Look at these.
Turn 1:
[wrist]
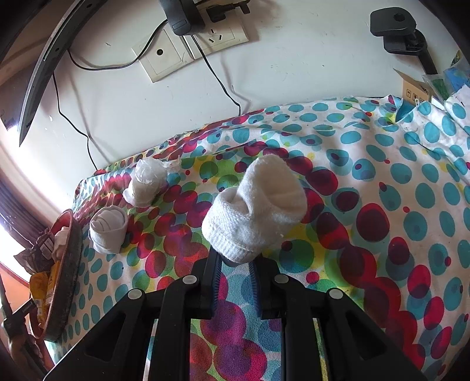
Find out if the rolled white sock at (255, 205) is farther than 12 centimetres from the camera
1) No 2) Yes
1) No

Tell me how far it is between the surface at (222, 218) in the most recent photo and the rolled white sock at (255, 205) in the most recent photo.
1.6 centimetres

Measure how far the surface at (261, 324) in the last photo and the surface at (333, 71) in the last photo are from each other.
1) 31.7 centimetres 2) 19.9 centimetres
1) 31.7 centimetres

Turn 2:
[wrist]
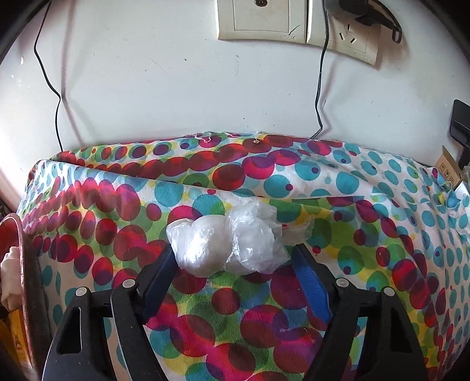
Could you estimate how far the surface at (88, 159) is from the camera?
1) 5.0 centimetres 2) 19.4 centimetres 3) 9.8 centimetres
2) 19.4 centimetres

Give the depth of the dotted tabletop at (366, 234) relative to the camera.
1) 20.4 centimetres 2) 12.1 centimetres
2) 12.1 centimetres

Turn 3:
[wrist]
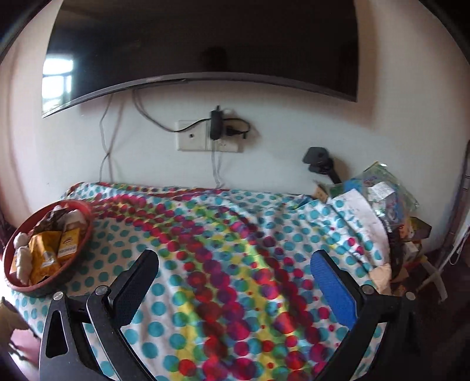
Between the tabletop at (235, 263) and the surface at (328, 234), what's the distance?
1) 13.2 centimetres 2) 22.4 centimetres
2) 22.4 centimetres

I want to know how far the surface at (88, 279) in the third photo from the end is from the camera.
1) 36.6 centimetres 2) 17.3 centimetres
2) 17.3 centimetres

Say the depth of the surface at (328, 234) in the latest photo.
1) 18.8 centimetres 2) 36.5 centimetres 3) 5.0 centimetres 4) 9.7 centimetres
2) 36.5 centimetres

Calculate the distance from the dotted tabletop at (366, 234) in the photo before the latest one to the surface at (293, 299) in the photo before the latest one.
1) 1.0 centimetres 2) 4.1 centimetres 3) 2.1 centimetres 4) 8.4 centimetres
4) 8.4 centimetres

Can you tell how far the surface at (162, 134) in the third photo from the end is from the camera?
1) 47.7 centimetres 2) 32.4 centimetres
2) 32.4 centimetres

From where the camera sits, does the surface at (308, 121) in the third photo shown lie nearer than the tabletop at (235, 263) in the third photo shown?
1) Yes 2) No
2) No

